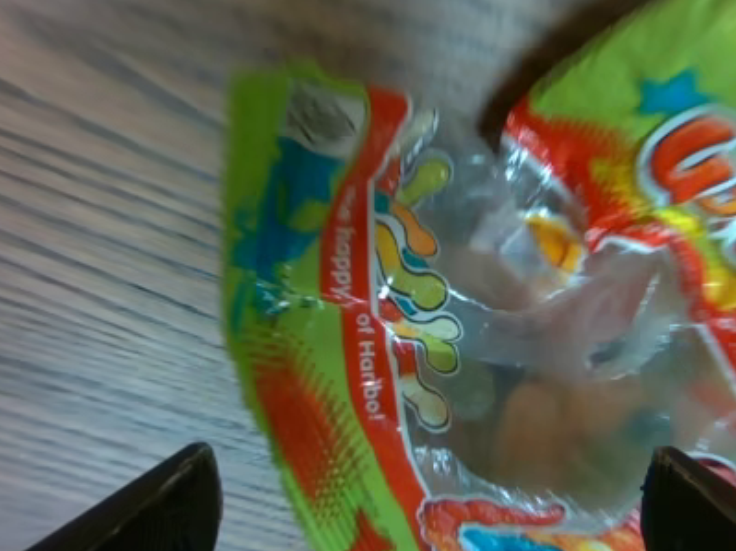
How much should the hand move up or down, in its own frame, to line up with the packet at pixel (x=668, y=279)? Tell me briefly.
Offset is 1.7 cm up.
